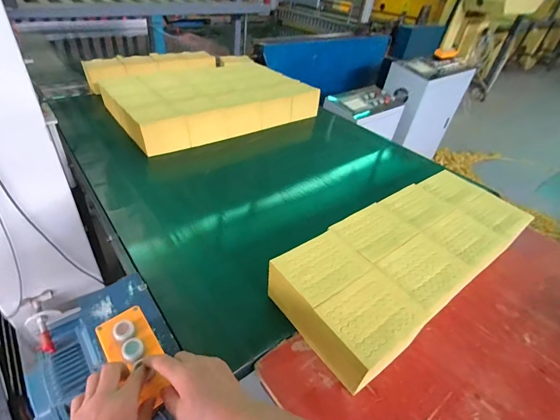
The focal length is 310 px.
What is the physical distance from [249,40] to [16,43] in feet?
4.717

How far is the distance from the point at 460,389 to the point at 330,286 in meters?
0.276

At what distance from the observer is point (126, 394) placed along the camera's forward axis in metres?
0.352

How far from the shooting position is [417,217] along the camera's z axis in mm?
720

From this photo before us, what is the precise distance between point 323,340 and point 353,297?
87 millimetres

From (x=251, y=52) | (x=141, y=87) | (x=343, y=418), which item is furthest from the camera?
(x=251, y=52)

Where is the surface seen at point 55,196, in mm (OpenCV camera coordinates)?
(-615, -36, 805)

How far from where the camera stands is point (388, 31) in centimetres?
244.4

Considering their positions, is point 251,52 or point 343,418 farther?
point 251,52

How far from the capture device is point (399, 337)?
0.508 meters

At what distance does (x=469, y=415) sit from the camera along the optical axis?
0.538m

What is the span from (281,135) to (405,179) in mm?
536

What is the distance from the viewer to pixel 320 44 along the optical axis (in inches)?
81.63

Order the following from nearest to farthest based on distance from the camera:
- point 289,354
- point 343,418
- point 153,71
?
point 343,418
point 289,354
point 153,71

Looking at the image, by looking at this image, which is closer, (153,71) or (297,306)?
(297,306)

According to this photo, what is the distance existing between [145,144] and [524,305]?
107.6cm

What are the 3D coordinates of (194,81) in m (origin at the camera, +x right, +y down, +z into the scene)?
(-0.361, -0.540, 1.294)

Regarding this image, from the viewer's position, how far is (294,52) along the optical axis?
6.598 ft

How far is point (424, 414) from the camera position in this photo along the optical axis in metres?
0.532

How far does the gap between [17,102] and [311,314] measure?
2.545 feet

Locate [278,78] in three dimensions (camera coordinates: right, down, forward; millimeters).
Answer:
(-11, -569, 1370)

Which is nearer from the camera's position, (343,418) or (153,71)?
(343,418)

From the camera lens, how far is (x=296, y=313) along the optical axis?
58.1 cm
